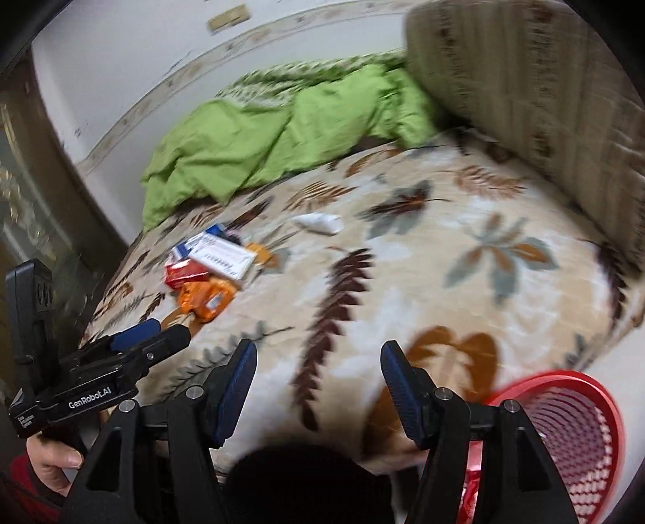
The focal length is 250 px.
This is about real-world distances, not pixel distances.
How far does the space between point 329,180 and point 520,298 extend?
1.535 ft

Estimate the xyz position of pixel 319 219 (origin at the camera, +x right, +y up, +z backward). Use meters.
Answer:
(0.001, 0.093, -0.386)

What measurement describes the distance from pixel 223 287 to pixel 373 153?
0.51 metres

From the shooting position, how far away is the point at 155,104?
2.306ft

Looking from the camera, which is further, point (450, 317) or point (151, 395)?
point (151, 395)

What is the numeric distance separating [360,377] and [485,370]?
0.382ft

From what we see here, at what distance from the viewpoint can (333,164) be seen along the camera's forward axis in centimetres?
61.6

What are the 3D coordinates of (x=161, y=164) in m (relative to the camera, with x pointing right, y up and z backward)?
(-0.527, 0.384, -0.647)

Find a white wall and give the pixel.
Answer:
[141, 59]

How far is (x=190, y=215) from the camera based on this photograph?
70.6 cm

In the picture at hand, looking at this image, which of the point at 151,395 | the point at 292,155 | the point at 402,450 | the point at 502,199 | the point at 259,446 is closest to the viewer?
the point at 402,450

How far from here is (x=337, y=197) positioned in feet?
1.52

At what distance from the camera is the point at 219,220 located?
598mm

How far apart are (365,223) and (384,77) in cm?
57.2

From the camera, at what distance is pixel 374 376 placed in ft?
0.68

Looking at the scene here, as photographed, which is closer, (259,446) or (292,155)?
(259,446)

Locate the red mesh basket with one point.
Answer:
(581, 426)

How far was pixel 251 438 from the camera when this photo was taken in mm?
202

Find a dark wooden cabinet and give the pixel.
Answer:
[35, 192]

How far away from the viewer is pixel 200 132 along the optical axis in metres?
0.59
